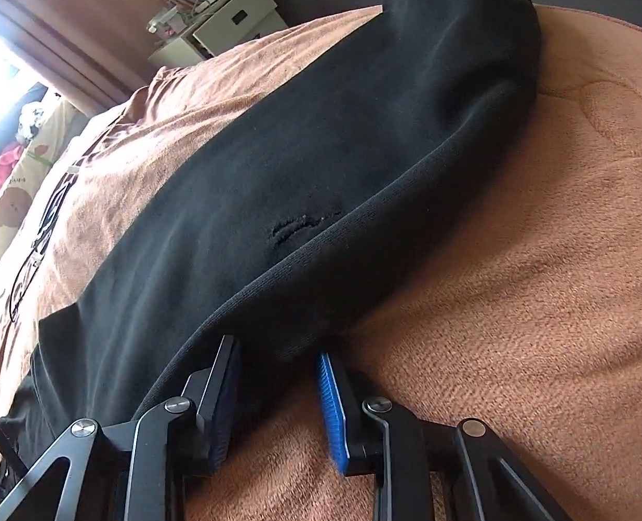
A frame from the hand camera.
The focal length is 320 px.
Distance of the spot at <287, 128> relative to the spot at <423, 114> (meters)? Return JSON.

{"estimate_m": 0.072}

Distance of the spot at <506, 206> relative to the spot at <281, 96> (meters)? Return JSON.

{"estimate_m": 0.140}

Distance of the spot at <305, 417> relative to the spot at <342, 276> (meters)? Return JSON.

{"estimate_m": 0.049}

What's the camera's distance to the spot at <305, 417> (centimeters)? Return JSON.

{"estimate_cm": 10.0}

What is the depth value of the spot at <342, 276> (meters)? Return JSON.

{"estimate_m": 0.098}

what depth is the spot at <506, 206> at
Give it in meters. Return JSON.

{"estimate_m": 0.104}

